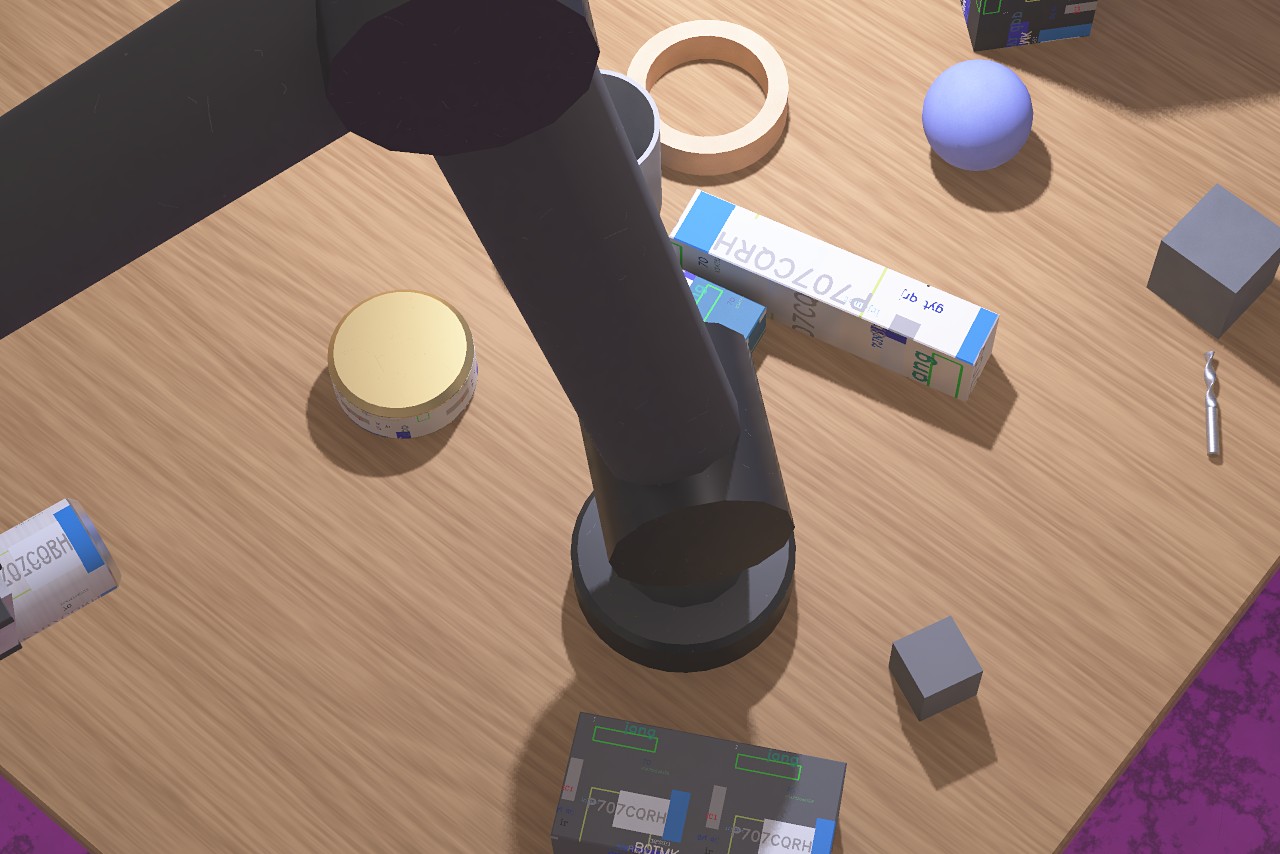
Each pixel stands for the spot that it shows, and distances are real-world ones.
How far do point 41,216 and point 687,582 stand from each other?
0.46m

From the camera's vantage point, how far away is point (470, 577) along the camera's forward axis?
1.36 metres

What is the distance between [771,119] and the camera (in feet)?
4.82

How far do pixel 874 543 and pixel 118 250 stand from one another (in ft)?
1.91

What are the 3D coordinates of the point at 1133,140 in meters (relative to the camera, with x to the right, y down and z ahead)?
(0.305, -0.177, 1.486)

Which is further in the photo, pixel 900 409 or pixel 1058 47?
pixel 1058 47

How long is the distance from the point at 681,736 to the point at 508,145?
0.43 m

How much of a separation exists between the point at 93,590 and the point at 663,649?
303 mm

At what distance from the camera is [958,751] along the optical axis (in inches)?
51.36

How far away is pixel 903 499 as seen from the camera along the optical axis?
54.15 inches

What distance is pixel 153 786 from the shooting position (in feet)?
4.29

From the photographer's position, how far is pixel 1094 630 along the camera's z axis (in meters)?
1.34

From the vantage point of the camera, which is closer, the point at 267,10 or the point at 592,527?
the point at 267,10

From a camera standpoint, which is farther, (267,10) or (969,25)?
(969,25)

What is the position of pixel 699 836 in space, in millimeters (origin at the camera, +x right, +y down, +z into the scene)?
(30, 204, 1199)

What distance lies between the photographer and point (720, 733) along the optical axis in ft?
4.31

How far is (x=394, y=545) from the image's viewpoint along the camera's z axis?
1370 mm
